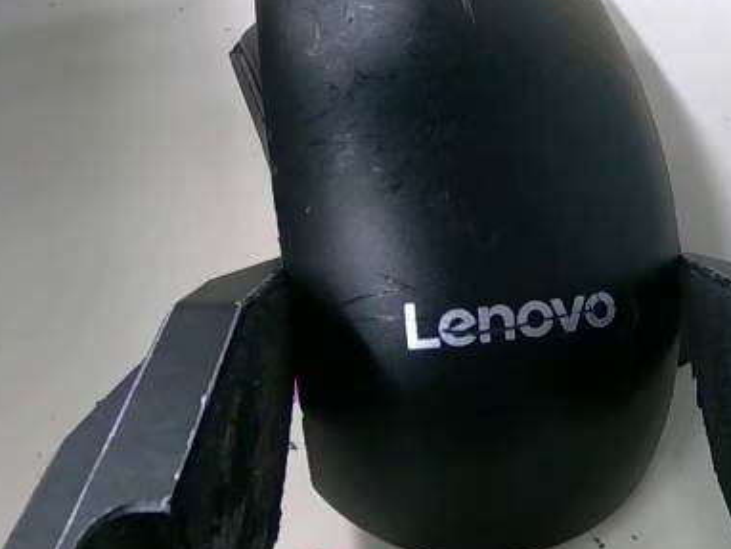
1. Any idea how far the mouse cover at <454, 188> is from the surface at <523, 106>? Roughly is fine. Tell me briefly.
The distance is about 2 cm.
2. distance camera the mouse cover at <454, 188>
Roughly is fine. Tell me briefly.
I'd say 10 cm.
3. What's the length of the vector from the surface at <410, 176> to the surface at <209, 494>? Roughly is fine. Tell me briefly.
Best guess: 5 cm.
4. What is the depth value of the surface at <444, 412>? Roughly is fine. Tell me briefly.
That's 9 cm.
